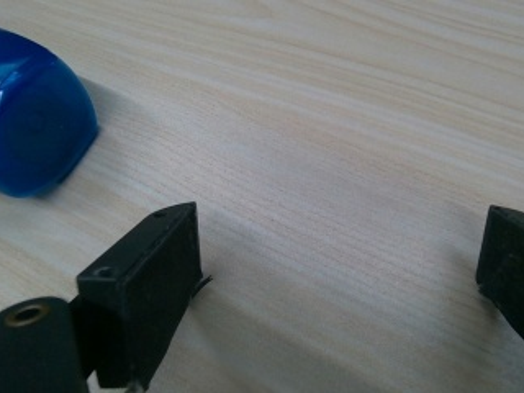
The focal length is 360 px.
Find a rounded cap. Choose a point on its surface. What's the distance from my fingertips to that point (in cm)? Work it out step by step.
Where the fingertips would meet: at (332, 217), depth: about 11.2 cm
Rounded cap: at (15, 115), depth: about 9.6 cm
Ahead = object depth - fingertip depth = 9.6 - 11.2 = -1.6 cm
Right of the fingertips: about -8.7 cm
Down from the fingertips: about -2.9 cm
Straight-line distance = sqrt(ahead^2 + right^2 + down^2) = sqrt((-1.6)^2 + (-8.7)^2 + (-2.9)^2) = 9.3 cm
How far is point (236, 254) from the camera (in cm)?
10.5
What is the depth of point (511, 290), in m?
0.08
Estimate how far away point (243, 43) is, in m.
0.15
